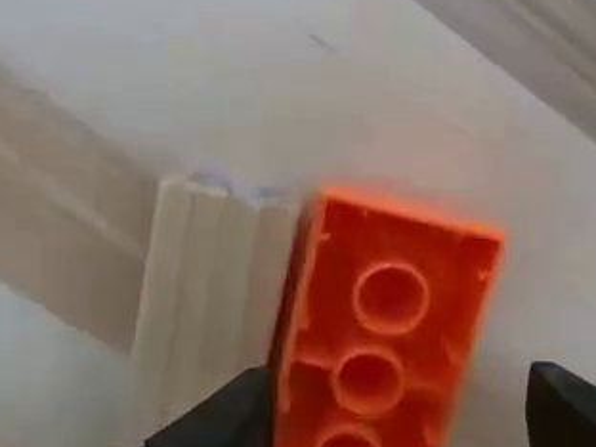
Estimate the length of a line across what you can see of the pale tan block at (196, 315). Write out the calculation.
Physical size ≈ 2.8 cm
Opposite edges: (139, 305), (271, 328)
Size in pixels = √((271 - 139)² + (328 - 305)²) = 134 px
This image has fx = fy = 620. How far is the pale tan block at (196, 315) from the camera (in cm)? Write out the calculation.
Depth = focal length × physical size / size in pixels = 620 × 2.8 / 134 = 13.0 cm
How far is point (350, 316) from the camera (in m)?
0.119
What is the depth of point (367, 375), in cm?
12.4
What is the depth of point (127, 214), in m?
0.129
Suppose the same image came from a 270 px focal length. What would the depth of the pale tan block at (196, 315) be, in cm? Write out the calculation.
Depth = focal length × physical size / size in pixels = 270 × 2.8 / 134 = 5.6 cm
